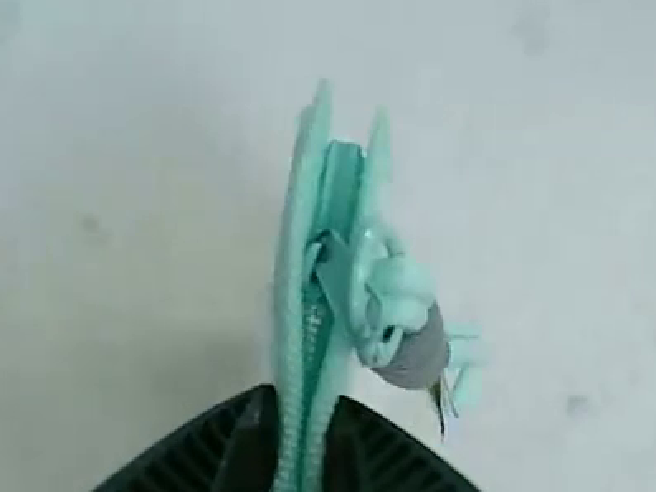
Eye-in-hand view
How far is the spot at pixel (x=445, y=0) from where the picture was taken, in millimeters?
359

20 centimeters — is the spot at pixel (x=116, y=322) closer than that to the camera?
Nope

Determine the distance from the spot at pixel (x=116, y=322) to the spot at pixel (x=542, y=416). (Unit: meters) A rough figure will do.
0.19

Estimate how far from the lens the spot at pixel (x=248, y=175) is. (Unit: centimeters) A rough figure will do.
34

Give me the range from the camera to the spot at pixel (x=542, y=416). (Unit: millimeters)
304

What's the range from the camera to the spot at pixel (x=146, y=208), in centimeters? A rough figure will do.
34

